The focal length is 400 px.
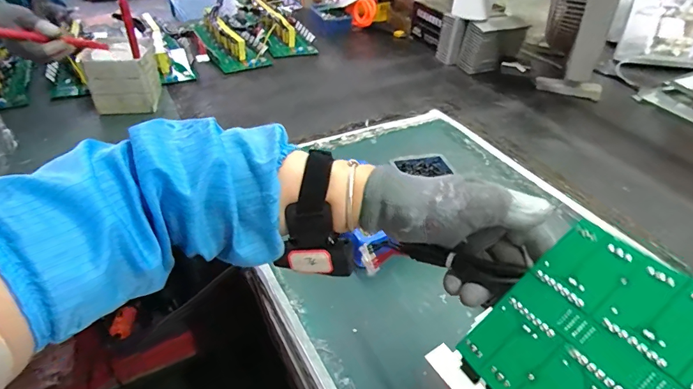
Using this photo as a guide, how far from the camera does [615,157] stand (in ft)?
2.61

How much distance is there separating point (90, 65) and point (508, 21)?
92.4 cm

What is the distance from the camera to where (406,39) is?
47.67 inches

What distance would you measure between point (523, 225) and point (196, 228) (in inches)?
9.17

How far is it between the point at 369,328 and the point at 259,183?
251mm

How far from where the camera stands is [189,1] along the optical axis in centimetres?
206.2

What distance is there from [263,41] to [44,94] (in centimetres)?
46.7

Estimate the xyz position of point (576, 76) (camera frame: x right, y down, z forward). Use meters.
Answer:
(0.525, -0.271, 0.916)

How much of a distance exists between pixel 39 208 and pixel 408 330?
14.58 inches

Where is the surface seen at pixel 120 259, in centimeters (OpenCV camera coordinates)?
(-14.1, 4.1, 25.3)

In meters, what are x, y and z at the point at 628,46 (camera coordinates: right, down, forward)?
(0.828, -0.436, 1.173)

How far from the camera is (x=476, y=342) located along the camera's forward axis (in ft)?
0.89

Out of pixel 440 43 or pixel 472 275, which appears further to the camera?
pixel 440 43

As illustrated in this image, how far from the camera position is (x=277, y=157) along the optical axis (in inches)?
11.71

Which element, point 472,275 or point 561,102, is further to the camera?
point 561,102

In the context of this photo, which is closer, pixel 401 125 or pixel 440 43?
pixel 401 125

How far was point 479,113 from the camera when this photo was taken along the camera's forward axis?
2.881ft

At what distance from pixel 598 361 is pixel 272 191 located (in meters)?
0.23

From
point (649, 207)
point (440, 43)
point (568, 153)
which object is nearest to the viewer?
point (649, 207)

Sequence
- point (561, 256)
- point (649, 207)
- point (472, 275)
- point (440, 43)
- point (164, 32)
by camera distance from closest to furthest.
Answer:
point (561, 256)
point (472, 275)
point (649, 207)
point (164, 32)
point (440, 43)

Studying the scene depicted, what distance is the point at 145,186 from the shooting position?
272 mm

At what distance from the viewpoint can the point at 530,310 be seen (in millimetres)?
262

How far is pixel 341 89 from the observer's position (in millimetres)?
906
